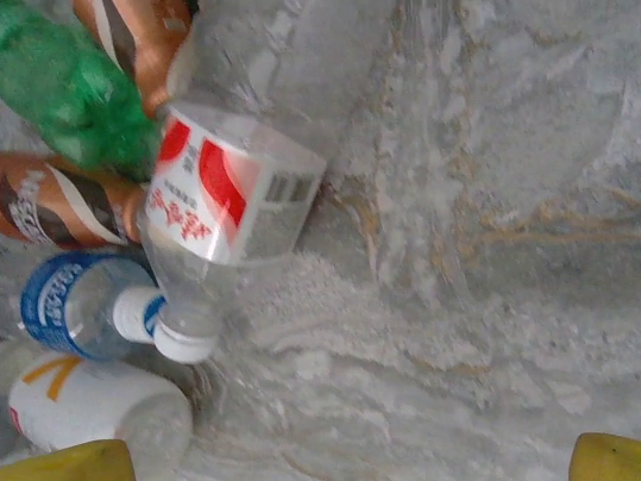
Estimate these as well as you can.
If I poke the brown bottle at (27, 197) on its right side, will it slide toward the centre of the photo?

No

Does the right half of the photo contain more or less of the green bottle at (49, 69) than the left half?

Less

Which vertical line of a 3x3 composition grid lies farther from the white bottle at (64, 401): left or right?

Right

Which half of a mirrored copy of this photo contains the white bottle at (64, 401), right or left?

Right

